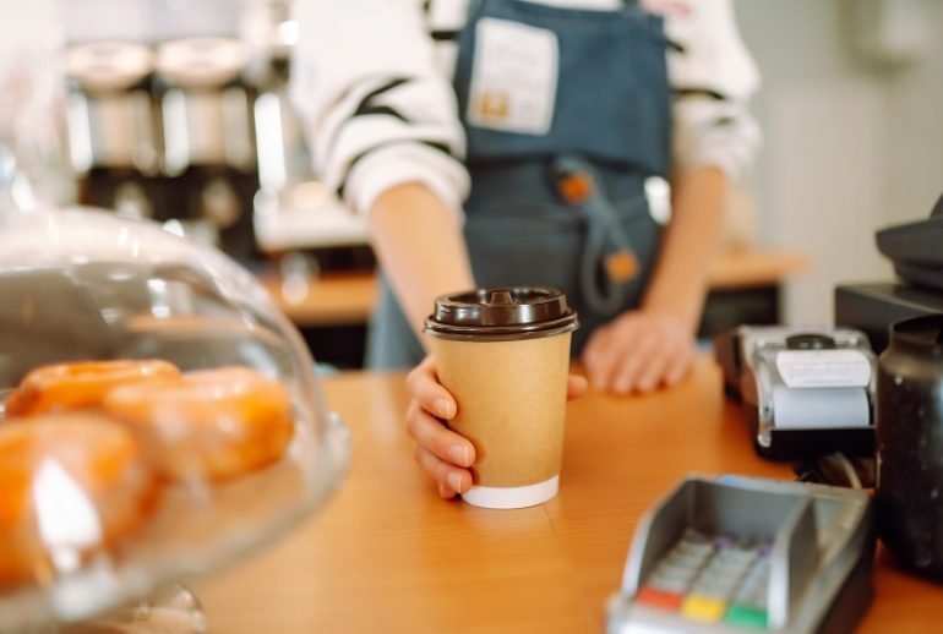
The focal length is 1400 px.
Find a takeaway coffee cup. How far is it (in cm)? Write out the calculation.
Location: (506, 386)
Edges: (496, 288), (521, 506)
Apparent size = sqrt((521 - 496)^2 + (506 - 288)^2) = 219 px
Real size ≈ 12.2 cm
Depth = focal length * real size / apparent size = 1400 * 12.2 / 219 = 78.0 cm
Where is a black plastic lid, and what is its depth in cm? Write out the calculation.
Location: (501, 313)
Edges: (426, 320), (574, 312)
Apparent size = sqrt((574 - 426)^2 + (320 - 312)^2) = 148 px
Real size ≈ 8.1 cm
Depth = focal length * real size / apparent size = 1400 * 8.1 / 148 = 76.6 cm
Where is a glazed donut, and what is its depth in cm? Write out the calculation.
Location: (210, 422)
Edges: (104, 408), (293, 425)
Apparent size = sqrt((293 - 104)^2 + (425 - 408)^2) = 190 px
Real size ≈ 9.0 cm
Depth = focal length * real size / apparent size = 1400 * 9.0 / 190 = 66.3 cm
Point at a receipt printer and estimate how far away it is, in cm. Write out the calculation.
Location: (802, 388)
Edges: (714, 343), (873, 427)
Apparent size = sqrt((873 - 714)^2 + (427 - 343)^2) = 180 px
Real size ≈ 10.8 cm
Depth = focal length * real size / apparent size = 1400 * 10.8 / 180 = 84.0 cm
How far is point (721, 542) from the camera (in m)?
0.668
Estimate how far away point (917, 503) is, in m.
0.678
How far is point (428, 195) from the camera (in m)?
1.079
